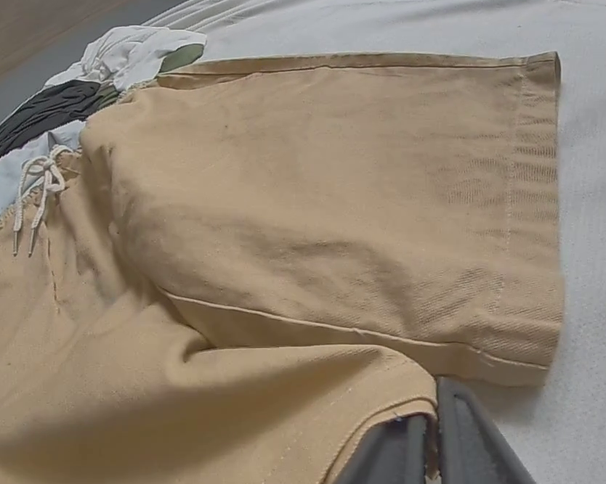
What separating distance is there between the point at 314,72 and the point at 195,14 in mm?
606

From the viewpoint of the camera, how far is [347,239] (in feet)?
0.409

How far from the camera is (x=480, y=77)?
222 millimetres

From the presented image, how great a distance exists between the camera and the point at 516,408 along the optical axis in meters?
0.098

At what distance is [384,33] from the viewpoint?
13.63 inches

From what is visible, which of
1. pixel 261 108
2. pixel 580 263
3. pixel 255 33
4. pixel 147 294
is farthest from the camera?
pixel 255 33

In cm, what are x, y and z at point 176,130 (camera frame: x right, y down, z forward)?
(-10.1, -8.2, 29.0)

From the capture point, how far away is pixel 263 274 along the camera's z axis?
0.131 meters

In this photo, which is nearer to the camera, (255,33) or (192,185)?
(192,185)

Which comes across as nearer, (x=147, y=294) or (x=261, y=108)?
(x=147, y=294)

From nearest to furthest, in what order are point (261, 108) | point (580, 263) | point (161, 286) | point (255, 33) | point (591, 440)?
point (591, 440) < point (580, 263) < point (161, 286) < point (261, 108) < point (255, 33)

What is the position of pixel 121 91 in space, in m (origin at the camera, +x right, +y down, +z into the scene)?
(-0.270, -0.201, 0.518)

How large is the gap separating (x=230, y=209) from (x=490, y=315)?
107 mm

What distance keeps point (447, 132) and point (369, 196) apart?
63 millimetres

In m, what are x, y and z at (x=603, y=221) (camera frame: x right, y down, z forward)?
(0.123, -0.005, 0.123)

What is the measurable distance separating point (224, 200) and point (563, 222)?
0.145 meters

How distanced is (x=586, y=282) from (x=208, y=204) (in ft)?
0.500

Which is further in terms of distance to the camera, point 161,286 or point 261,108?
point 261,108

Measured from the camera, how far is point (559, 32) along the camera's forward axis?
24.0 cm

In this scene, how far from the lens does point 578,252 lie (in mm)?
120

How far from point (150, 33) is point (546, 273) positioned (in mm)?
694

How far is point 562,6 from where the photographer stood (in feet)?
0.893

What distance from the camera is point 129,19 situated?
40.65 inches
